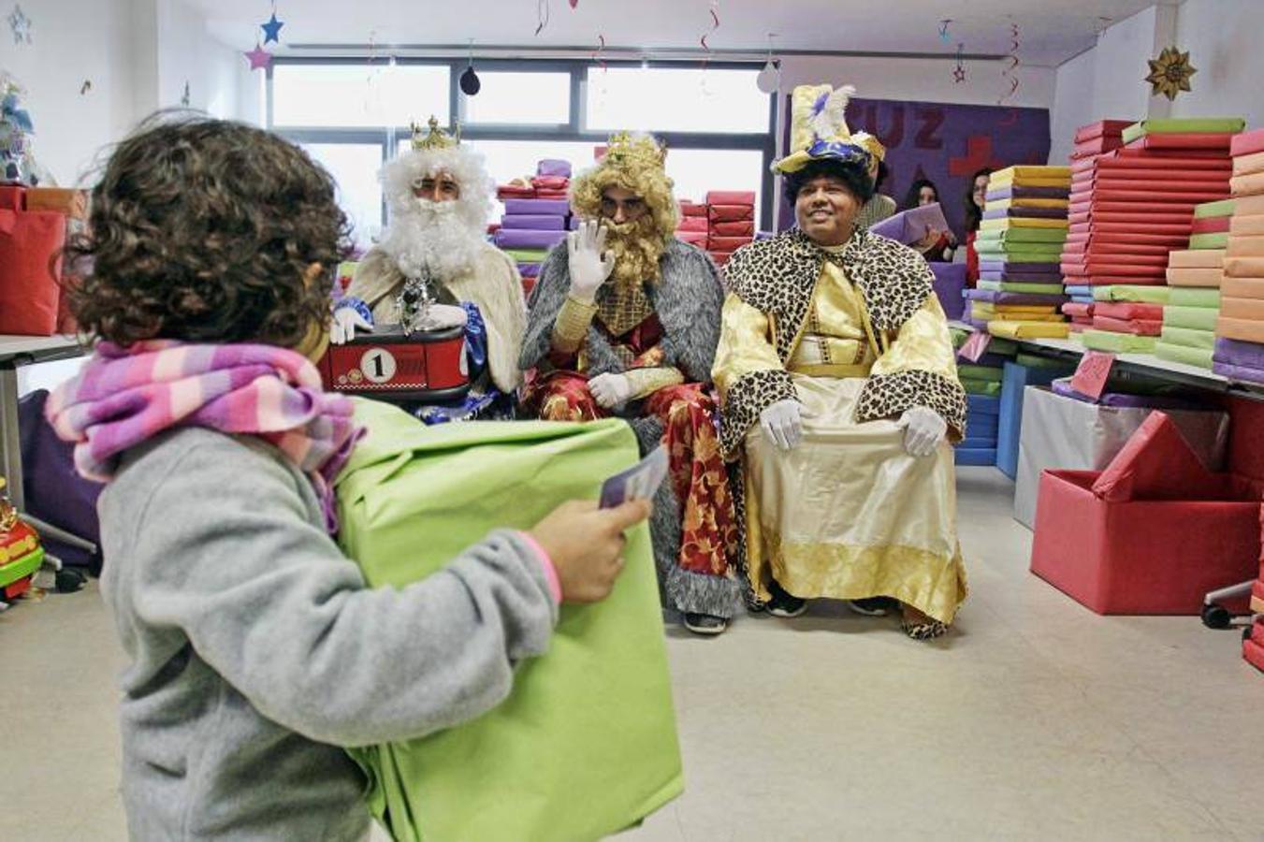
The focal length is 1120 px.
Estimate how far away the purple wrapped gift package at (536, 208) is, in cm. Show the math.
Edges: (504, 206), (570, 207)
Physical span: about 33.5 cm
Apparent span = sqrt((570 - 504)^2 + (207 - 206)^2) = 66 px
Depth = focal length * physical span / apparent span = 1120 * 33.5 / 66 = 568.5 cm
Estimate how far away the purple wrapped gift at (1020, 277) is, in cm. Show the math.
Edges: (979, 276), (1061, 278)
Physical span: about 34.3 cm
Apparent span = sqrt((1061 - 979)^2 + (278 - 276)^2) = 82 px
Depth = focal length * physical span / apparent span = 1120 * 34.3 / 82 = 468.5 cm
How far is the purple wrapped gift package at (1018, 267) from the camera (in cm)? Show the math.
Edges: (985, 265), (1060, 269)
Physical span: about 31.3 cm
Apparent span = sqrt((1060 - 985)^2 + (269 - 265)^2) = 75 px
Depth = focal length * physical span / apparent span = 1120 * 31.3 / 75 = 467.4 cm
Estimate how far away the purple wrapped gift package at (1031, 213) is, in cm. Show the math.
Edges: (985, 213), (1068, 214)
Physical span: about 34.4 cm
Apparent span = sqrt((1068 - 985)^2 + (214 - 213)^2) = 83 px
Depth = focal length * physical span / apparent span = 1120 * 34.4 / 83 = 464.2 cm
